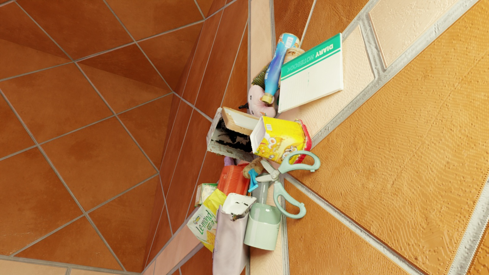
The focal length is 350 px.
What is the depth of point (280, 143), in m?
0.836
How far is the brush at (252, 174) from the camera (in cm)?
97.8
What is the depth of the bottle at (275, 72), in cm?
106.9
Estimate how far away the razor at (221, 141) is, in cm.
150.2
